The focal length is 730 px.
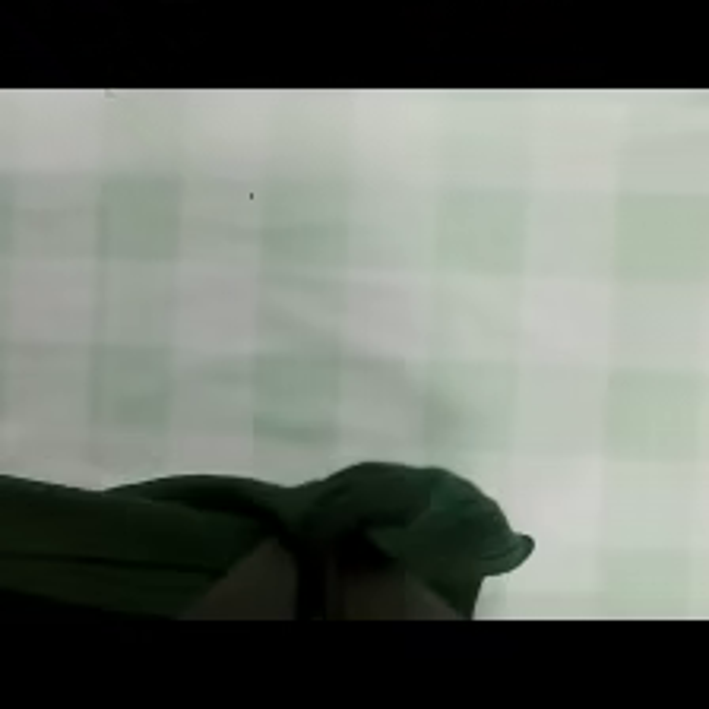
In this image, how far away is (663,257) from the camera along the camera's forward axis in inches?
12.80

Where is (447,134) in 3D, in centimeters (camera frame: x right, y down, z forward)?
(6.4, -11.9, 33.2)

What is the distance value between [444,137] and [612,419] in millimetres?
149

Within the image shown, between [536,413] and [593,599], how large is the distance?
0.087m

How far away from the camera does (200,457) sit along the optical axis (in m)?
0.335

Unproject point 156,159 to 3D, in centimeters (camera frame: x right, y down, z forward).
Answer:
(-7.0, -10.9, 33.6)

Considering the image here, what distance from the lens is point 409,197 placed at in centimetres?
33.2

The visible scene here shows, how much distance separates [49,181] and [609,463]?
0.287 m

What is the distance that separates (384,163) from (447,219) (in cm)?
3.9

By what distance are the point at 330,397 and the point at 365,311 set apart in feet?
0.139

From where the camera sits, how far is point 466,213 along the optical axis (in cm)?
33.0

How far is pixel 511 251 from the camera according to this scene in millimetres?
329

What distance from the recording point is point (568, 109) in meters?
0.330

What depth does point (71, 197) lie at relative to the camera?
1.106 feet

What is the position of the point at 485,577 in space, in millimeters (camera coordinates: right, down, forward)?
(81, 83, 330)

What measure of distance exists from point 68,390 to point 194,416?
6.0 centimetres

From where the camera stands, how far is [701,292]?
324 mm

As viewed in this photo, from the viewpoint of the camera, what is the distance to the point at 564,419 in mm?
328
